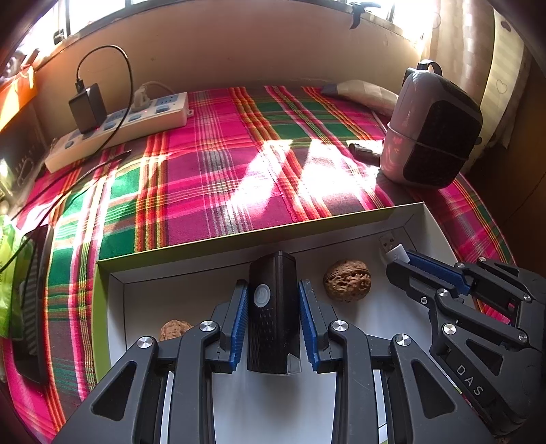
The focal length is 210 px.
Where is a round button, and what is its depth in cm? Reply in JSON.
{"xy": [262, 293], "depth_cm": 10.8}
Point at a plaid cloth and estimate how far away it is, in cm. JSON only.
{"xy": [260, 157], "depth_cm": 20.1}
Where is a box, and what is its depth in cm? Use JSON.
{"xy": [141, 290], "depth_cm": 11.9}
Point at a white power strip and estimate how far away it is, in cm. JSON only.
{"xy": [166, 113], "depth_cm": 20.9}
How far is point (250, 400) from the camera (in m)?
0.092
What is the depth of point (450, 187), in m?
0.226
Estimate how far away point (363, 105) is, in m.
0.318
